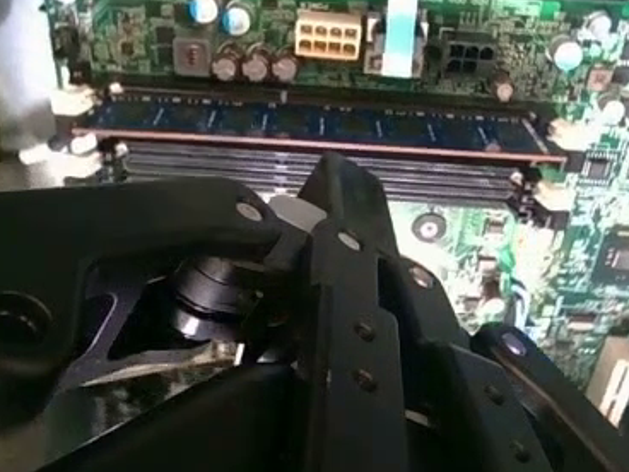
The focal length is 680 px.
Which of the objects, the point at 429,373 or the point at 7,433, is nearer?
the point at 7,433

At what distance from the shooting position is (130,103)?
198mm

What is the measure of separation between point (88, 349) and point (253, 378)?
0.080ft

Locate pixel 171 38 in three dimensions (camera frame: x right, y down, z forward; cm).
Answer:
(-4.3, -6.0, 20.4)

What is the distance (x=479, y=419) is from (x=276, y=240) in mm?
45

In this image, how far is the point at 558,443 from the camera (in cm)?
10.4

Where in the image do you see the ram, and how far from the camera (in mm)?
(320,125), 190 mm

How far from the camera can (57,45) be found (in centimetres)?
20.4

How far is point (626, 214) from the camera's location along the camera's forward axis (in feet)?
0.757

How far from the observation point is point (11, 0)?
0.211 metres

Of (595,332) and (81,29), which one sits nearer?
(81,29)

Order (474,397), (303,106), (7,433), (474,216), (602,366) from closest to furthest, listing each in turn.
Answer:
(7,433) < (474,397) < (303,106) < (474,216) < (602,366)

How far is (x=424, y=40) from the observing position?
18.9 cm

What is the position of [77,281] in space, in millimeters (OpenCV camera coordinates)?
(-28, 5, 79)

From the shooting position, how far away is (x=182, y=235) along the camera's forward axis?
9.8 cm

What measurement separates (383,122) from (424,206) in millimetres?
47

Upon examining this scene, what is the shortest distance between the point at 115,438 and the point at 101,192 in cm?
3.9

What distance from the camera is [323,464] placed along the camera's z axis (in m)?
0.068
